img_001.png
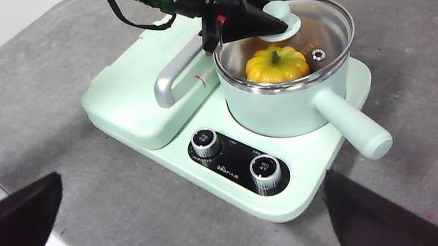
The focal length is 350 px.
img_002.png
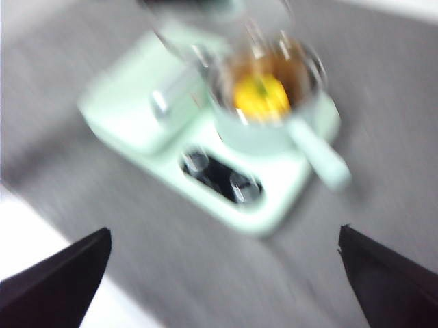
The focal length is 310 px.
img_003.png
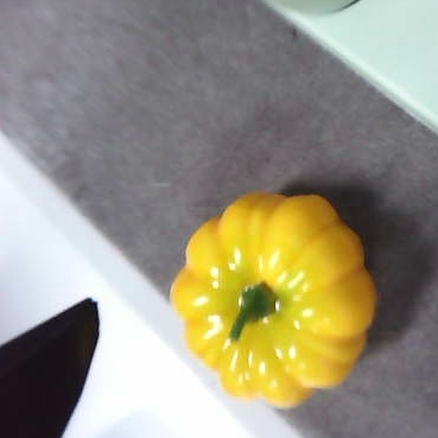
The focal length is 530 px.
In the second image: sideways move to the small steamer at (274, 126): Right 6.1 cm
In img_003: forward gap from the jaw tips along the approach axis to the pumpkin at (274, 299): 6.6 cm
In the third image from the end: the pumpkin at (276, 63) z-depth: 44.4 cm
